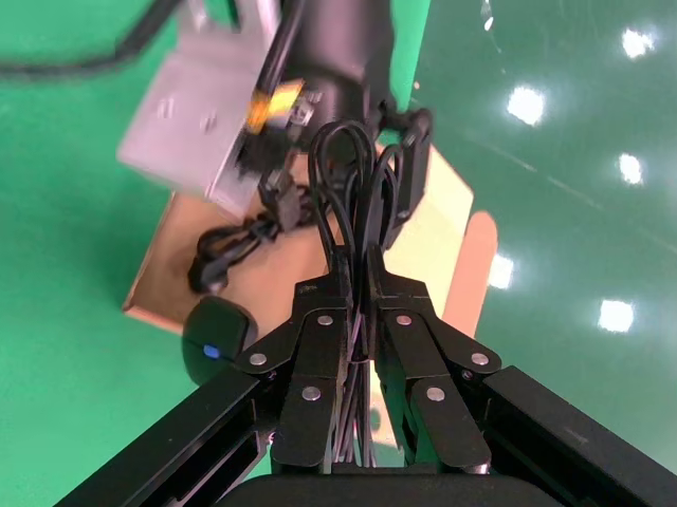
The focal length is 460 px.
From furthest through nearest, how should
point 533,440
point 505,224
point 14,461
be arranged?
point 505,224 > point 14,461 > point 533,440

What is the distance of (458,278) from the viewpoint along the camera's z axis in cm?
56.9

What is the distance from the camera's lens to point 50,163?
362 mm

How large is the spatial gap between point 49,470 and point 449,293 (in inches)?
17.00

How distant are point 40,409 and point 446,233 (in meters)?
0.44

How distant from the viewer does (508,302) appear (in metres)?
0.65

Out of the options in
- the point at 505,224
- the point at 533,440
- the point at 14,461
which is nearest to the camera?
the point at 533,440

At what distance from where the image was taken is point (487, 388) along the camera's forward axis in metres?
0.10

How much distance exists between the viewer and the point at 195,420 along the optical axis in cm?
8.5

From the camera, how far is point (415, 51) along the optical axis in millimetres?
567

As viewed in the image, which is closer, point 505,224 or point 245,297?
point 245,297

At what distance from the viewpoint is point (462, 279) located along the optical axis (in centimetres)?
57.2

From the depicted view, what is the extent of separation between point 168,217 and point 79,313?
0.11 metres

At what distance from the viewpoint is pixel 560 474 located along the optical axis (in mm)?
85

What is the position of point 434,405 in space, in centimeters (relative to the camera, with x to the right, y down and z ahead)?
(1.8, 2.9, 8.9)

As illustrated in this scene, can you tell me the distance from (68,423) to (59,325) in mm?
77

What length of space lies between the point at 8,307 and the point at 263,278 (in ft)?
0.67

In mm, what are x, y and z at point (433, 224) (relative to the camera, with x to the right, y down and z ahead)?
(112, -34, 550)

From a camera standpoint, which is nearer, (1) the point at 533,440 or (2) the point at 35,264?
(1) the point at 533,440

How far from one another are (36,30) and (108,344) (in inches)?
10.29

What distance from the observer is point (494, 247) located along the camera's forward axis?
0.61 metres

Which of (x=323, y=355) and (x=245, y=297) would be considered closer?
(x=323, y=355)

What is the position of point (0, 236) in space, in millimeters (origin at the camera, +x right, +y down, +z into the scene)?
(-256, -13, 342)
